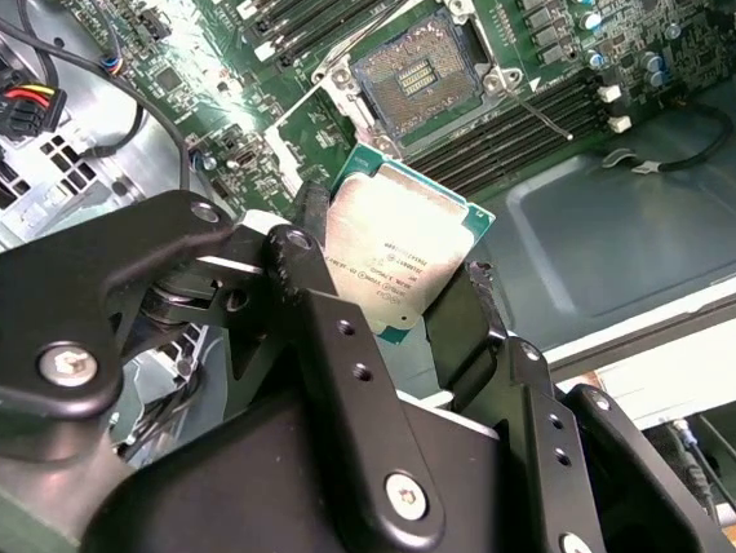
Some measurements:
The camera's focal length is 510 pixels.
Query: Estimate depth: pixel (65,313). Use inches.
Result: Roughly 2.6 inches.
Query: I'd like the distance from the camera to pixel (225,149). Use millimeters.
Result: Roughly 311 millimeters.
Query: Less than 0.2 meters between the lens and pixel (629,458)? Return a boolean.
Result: True
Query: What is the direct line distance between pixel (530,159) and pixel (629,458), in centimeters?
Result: Roughly 24.5 centimeters.
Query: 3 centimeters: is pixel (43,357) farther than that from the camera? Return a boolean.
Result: True
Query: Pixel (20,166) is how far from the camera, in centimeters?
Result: Roughly 27.2 centimeters.
